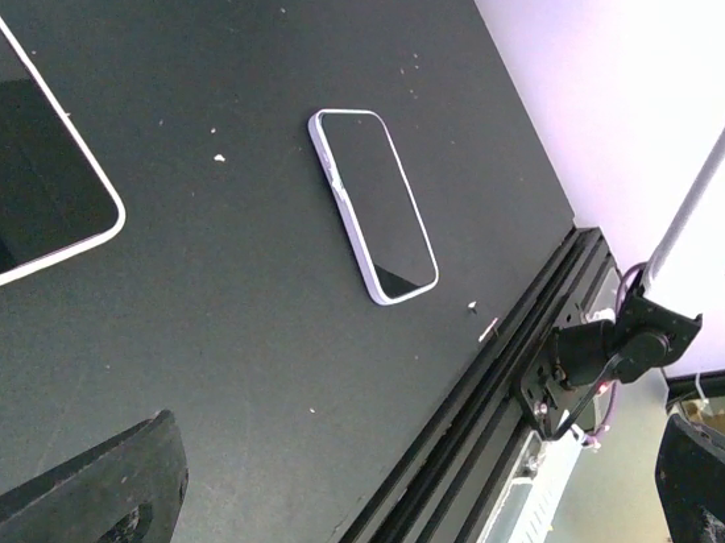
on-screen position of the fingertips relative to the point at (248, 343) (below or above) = below
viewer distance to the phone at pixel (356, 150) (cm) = 39.2
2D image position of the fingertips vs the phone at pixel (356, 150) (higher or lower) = lower
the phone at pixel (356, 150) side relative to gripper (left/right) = left
